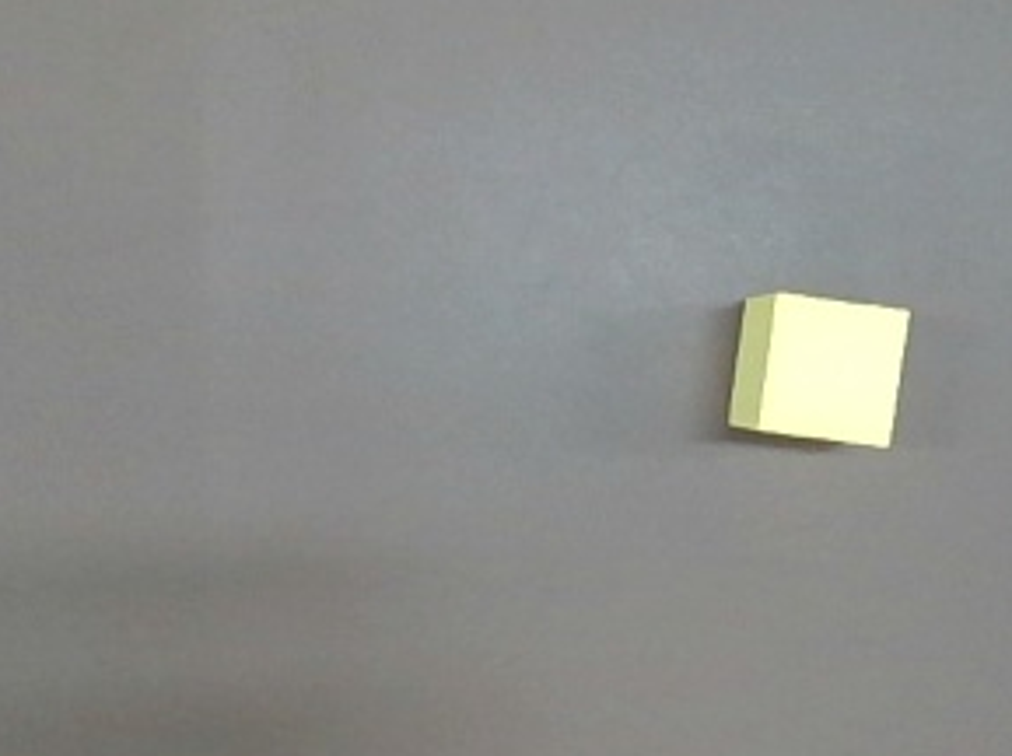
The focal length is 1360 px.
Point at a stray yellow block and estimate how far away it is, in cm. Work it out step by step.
Position in the image: (824, 362)
Endpoints: (808, 436), (828, 301)
Apparent size = sqrt((828 - 808)^2 + (436 - 301)^2) = 136 px
Real size ≈ 6.0 cm
Distance = focal length * real size / apparent size = 1360 * 6.0 / 136 = 60.0 cm
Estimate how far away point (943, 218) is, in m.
0.652
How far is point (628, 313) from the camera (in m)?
0.653
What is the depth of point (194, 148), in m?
0.644
